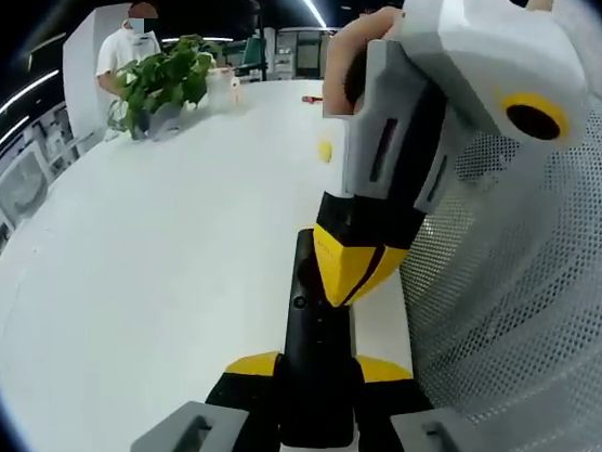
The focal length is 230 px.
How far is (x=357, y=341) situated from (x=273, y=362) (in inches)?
2.45

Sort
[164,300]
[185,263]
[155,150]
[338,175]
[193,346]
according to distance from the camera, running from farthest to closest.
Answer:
[155,150]
[185,263]
[164,300]
[193,346]
[338,175]

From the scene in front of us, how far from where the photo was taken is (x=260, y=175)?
288mm

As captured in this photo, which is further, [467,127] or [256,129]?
[256,129]

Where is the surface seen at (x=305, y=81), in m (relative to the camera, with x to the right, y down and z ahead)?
(0.011, -0.846, 1.147)

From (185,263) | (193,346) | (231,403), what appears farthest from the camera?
(185,263)

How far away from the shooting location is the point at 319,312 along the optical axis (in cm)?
13.1

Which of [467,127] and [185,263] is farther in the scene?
[185,263]

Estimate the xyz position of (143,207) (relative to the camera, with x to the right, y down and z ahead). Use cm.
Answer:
(-21.1, -2.8, 25.2)

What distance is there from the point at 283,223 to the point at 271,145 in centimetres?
20.2

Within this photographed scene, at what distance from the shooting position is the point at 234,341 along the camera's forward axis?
5.17 inches

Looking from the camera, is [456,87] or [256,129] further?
[256,129]

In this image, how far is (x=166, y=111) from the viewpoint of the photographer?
43.9 centimetres

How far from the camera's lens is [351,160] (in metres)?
0.082

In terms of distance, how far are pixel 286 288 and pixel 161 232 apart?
0.154 m

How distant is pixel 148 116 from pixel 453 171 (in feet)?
2.268

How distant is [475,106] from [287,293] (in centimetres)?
16.0

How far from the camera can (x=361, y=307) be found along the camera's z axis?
0.146 m

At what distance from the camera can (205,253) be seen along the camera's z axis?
19.1 cm

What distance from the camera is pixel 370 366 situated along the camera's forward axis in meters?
0.083

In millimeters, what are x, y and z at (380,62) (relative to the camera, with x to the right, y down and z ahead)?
(27, -59, 63)

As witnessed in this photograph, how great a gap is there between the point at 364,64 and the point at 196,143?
42.1cm

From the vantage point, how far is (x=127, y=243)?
0.204m
